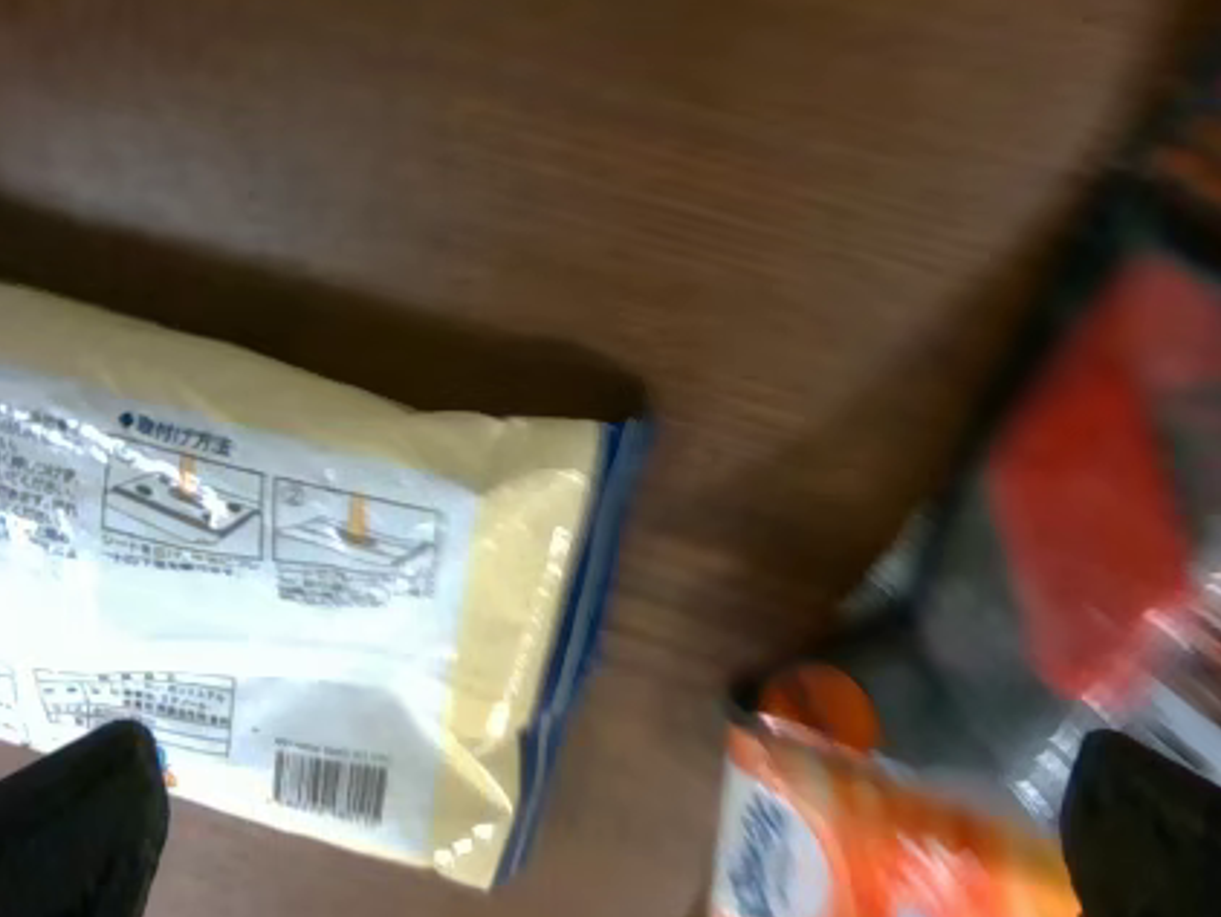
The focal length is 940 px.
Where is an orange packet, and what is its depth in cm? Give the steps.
Position in the image: (866, 866)
Opposite edges: (721, 836), (1037, 836)
Size in pixels = 1037 − 721 = 316 px
True size ≈ 5.8 cm
Depth = focal length × true size / size in pixels = 940 × 5.8 / 316 = 17.3 cm
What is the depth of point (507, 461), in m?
0.169
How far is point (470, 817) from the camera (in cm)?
19.6
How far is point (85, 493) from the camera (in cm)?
17.1
